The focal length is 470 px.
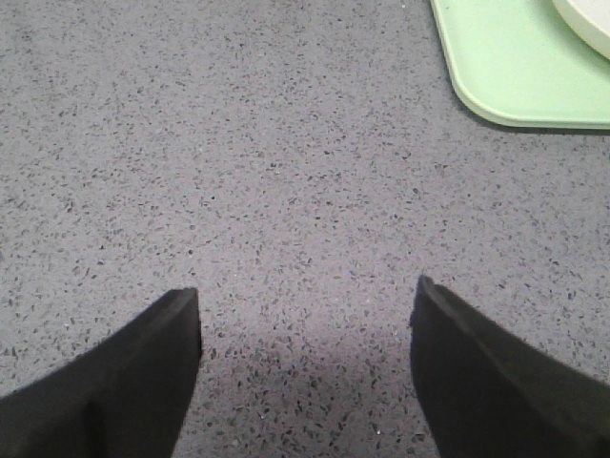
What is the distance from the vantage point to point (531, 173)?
267 millimetres

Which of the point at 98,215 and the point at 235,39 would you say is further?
the point at 235,39

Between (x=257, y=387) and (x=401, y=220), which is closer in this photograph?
(x=257, y=387)

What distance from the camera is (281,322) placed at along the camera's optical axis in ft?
0.689

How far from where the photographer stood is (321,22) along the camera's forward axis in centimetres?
32.4

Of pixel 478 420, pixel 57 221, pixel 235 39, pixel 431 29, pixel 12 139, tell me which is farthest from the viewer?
pixel 431 29

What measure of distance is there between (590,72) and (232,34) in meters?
0.239

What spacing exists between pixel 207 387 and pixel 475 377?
136 millimetres

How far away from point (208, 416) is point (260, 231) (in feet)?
0.284

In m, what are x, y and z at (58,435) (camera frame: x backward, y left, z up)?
(-0.061, 0.032, -0.030)

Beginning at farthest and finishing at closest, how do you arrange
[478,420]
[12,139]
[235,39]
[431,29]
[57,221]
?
[431,29], [235,39], [12,139], [57,221], [478,420]

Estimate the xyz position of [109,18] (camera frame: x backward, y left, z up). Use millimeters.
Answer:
(-310, 129, 124)

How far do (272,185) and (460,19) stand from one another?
0.196m

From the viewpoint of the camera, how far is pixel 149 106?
0.272 m

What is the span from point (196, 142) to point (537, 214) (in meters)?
0.189

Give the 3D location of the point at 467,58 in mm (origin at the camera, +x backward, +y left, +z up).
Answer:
(-312, -107, 99)

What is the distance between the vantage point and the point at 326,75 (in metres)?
0.297

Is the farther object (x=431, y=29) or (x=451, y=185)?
(x=431, y=29)

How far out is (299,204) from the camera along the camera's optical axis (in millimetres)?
244

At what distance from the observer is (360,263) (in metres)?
0.229

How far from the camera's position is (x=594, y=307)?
0.742ft

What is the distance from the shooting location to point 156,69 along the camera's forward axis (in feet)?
0.947

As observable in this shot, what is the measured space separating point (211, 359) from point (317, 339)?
4.7cm
